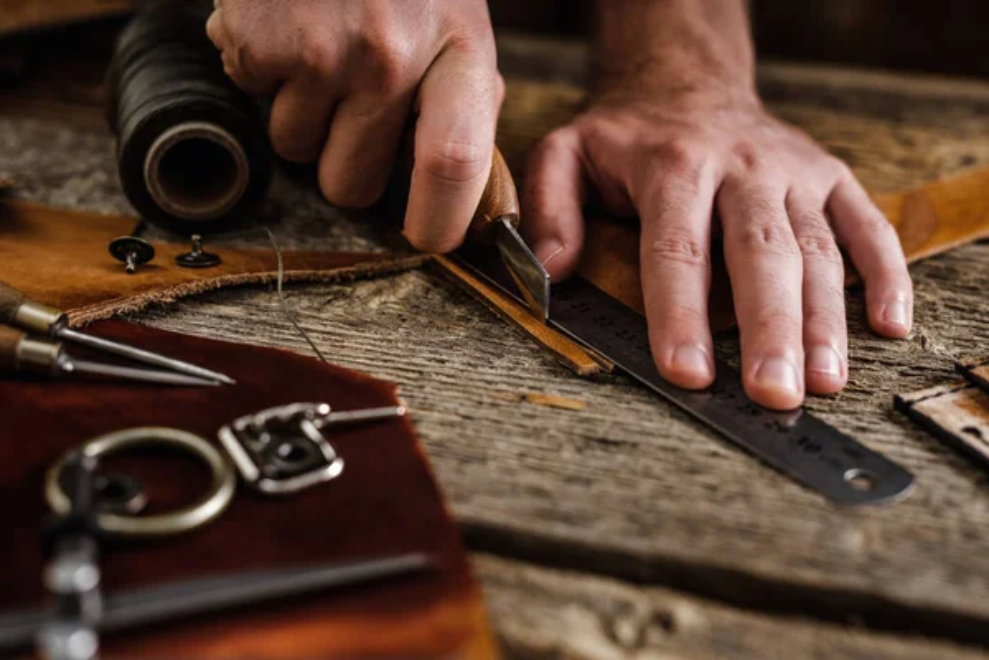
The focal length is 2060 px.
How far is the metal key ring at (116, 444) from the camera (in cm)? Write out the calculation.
Opposite edges: (44, 481), (235, 481)
Physical size ~ 4.9 cm
Size in the image = 235 - 44 = 191 px
Depth = focal length * physical size / size in the image = 2060 * 4.9 / 191 = 52.8 cm
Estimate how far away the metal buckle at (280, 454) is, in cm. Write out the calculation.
Opposite edges: (219, 441), (330, 409)
Physical size ~ 3.1 cm
Size in the image = sqrt((330 - 219)**2 + (441 - 409)**2) = 116 px
Depth = focal length * physical size / size in the image = 2060 * 3.1 / 116 = 55.1 cm
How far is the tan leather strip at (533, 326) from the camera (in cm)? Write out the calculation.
Opposite edges: (433, 261), (607, 374)
Physical size ~ 6.3 cm
Size in the image = sqrt((607 - 433)**2 + (374 - 261)**2) = 207 px
Depth = focal length * physical size / size in the image = 2060 * 6.3 / 207 = 62.7 cm
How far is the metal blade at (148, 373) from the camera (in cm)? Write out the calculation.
Opposite edges: (58, 365), (221, 385)
Physical size ~ 4.6 cm
Size in the image = sqrt((221 - 58)**2 + (385 - 365)**2) = 164 px
Depth = focal length * physical size / size in the image = 2060 * 4.6 / 164 = 57.8 cm
